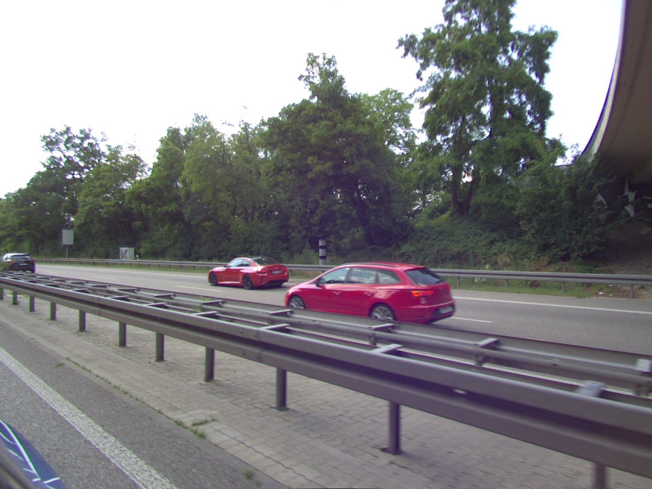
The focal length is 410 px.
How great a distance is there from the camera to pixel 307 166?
856 inches

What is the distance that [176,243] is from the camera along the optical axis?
4030 centimetres

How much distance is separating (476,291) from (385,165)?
17605 mm

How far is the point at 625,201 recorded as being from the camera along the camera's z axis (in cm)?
1622

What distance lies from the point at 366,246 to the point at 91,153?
5194 cm

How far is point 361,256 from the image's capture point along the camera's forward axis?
25.8m

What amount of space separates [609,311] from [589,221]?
7.44 m

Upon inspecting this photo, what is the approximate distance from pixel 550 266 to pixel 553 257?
1.31ft

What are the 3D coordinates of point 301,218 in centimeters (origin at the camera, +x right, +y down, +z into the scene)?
(-219, -229, 3710)

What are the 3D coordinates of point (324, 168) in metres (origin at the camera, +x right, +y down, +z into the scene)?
(-0.05, -3.77, 20.81)

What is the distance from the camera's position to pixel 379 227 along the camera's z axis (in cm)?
2432

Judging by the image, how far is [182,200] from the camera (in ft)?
129

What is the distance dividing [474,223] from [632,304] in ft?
39.6

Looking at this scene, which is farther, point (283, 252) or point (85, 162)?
point (85, 162)

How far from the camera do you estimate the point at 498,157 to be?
68.6 ft

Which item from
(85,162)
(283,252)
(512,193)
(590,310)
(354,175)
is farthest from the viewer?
(85,162)

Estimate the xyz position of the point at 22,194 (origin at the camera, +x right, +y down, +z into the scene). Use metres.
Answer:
(-43.64, -7.01, 60.25)

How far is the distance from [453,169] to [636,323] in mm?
15307

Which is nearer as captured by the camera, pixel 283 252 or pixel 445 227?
pixel 445 227

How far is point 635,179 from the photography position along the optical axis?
18.6 metres

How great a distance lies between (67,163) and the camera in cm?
6555

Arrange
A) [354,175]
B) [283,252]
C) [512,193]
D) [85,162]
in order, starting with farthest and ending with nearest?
[85,162] > [283,252] > [354,175] > [512,193]

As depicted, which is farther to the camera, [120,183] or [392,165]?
[120,183]
